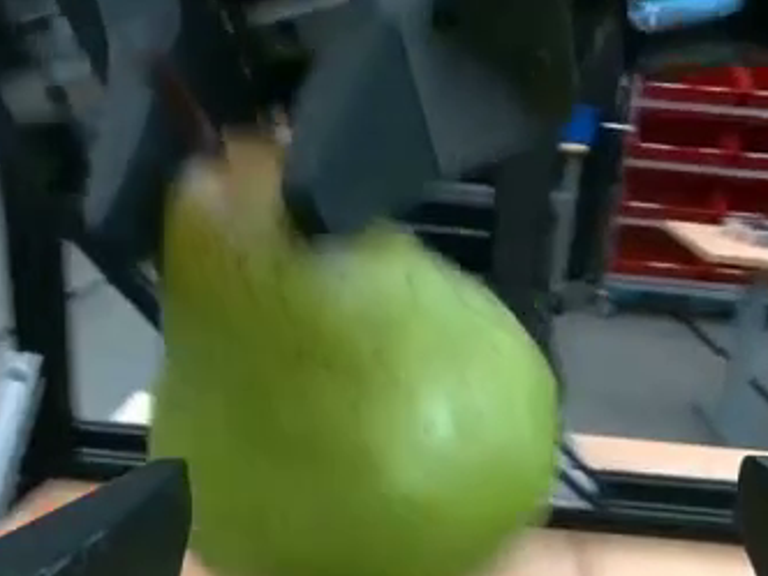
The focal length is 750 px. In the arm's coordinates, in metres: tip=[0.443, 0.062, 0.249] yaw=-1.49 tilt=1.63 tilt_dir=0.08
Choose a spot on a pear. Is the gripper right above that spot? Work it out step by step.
Pear: at (352, 410)
Spot straight below the gripper: (461, 484)
Gap right in the image ≈ -0.016 m
Gap up in the image ≈ 0.003 m
Image right, in the arm's axes = (cos(yaw), sin(yaw)) = (cos(-1.49), sin(-1.49)) = (0.081, -0.997)
Image up, in the arm's axes = (-sin(yaw), cos(yaw)) = (0.997, 0.081)
Move = gap right · image right + gap up · image up = -0.016 · (0.081, -0.997) + 0.003 · (0.997, 0.081) = (0.002, 0.016) m
Target = tip + move = (0.443, 0.062) + (0.002, 0.016) = (0.445, 0.078) m
Distance to move = √(0.002² + 0.016²) = 0.016 m
Lined up (within 0.02 m)? 0.016 < 0.02, so yes
